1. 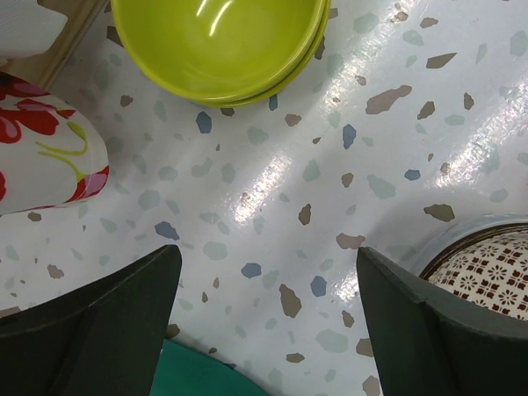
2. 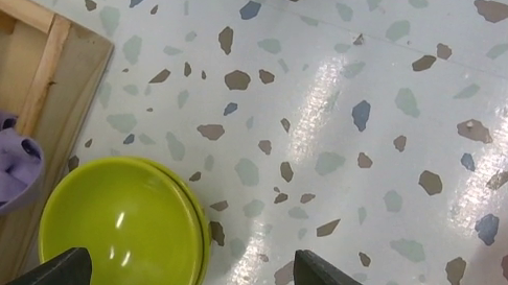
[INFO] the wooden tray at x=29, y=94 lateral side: Left
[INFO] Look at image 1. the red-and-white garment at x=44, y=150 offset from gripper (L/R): 10.8 centimeters to the left
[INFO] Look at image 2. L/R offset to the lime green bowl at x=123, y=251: 5.5 centimeters to the left
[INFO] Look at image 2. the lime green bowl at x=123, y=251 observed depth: 29.0 centimeters
